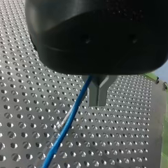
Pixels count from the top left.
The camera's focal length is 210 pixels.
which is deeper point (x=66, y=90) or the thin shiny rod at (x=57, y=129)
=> point (x=66, y=90)
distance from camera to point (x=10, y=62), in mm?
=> 341
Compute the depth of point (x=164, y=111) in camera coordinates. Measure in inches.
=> 19.8
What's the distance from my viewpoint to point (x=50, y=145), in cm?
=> 25.2
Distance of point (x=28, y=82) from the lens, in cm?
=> 32.8
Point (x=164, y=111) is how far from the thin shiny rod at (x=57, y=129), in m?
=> 0.319
